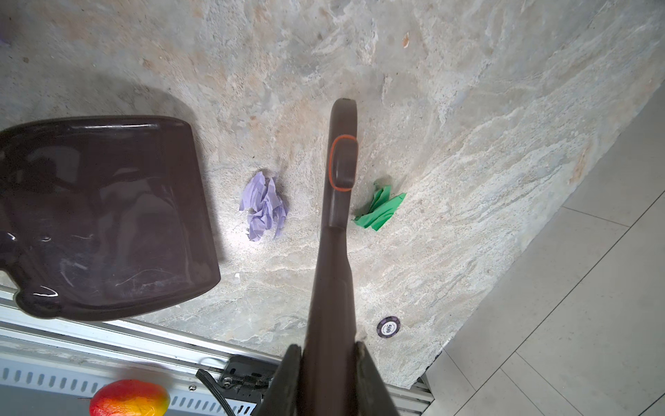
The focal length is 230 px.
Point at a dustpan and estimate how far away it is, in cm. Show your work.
Location: (107, 216)
Edge pixels: (99, 116), (113, 319)
Size in pixels = √((113 − 99)² + (319 − 116)²) = 203 px
Actual size ≈ 17.7 cm
Distance from the camera = focal length × actual size / size in pixels = 230 × 17.7 / 203 = 20.1 cm
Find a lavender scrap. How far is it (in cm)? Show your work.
Location: (264, 207)
Edge pixels: (252, 178), (269, 229)
Size in pixels = √((269 − 252)² + (229 − 178)²) = 54 px
Actual size ≈ 5.9 cm
Distance from the camera = focal length × actual size / size in pixels = 230 × 5.9 / 54 = 25.1 cm
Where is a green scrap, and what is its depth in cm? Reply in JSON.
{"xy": [379, 210], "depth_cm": 27.2}
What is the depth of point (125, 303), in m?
0.23
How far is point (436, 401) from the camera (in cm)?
46.8
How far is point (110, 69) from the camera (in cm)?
19.8
